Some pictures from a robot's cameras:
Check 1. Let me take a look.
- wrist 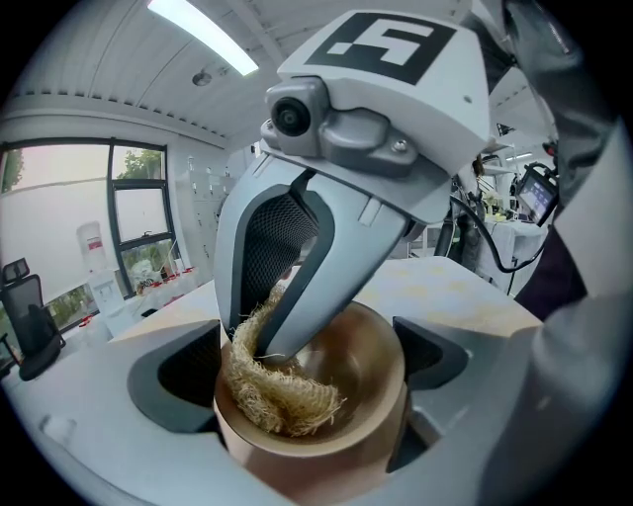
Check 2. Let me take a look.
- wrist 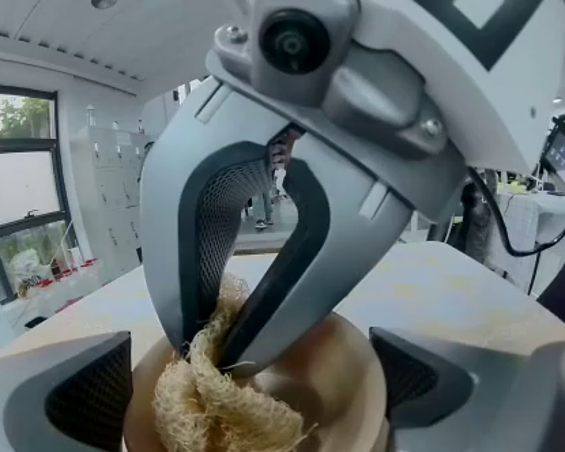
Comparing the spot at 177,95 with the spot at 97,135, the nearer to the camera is the spot at 97,135.
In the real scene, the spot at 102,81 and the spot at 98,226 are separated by 6.5 feet, point to point.
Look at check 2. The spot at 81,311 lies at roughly 0.7 feet from the camera.
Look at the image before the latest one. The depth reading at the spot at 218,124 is 6.4 feet.
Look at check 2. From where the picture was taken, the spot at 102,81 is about 5.8 feet away.
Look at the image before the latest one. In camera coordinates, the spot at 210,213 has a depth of 6.3 feet.
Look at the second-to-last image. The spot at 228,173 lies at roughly 7.8 feet from the camera.
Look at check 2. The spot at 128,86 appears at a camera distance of 7.3 feet.
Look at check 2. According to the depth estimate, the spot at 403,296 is 0.6 feet from the camera.
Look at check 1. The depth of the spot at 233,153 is 9.6 feet.
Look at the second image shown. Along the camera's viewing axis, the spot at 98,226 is 5.3 feet out.
